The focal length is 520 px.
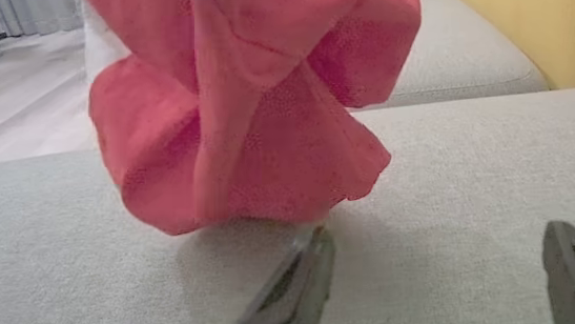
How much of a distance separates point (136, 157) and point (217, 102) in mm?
74

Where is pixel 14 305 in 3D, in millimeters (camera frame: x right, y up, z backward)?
(-141, -77, -313)

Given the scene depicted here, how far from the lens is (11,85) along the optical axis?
8.998ft

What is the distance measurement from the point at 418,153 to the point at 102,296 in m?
0.22

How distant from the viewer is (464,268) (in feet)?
0.82

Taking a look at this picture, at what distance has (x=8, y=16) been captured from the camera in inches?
160.65

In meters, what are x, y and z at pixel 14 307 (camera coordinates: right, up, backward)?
(-0.140, -0.077, -0.311)

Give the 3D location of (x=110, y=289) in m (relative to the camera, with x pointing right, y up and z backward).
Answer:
(-0.091, -0.068, -0.304)

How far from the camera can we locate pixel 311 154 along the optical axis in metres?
0.24

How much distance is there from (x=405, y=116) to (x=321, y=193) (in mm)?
231

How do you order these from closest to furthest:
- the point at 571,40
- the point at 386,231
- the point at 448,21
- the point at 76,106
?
the point at 386,231
the point at 571,40
the point at 448,21
the point at 76,106

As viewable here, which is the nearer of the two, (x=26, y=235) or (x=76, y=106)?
(x=26, y=235)

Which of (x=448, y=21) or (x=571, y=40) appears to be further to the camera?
(x=448, y=21)

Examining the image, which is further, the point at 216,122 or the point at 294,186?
the point at 294,186

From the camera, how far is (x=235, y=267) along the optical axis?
293mm

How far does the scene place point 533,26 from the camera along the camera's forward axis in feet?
2.48

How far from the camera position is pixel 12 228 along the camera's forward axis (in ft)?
1.30

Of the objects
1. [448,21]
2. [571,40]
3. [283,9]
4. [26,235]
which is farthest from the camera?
[448,21]

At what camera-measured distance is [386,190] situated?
1.083ft

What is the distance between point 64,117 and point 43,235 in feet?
6.05

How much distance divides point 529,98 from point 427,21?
1.534 feet

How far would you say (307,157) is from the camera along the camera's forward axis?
245 millimetres

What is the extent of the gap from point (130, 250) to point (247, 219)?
67 mm
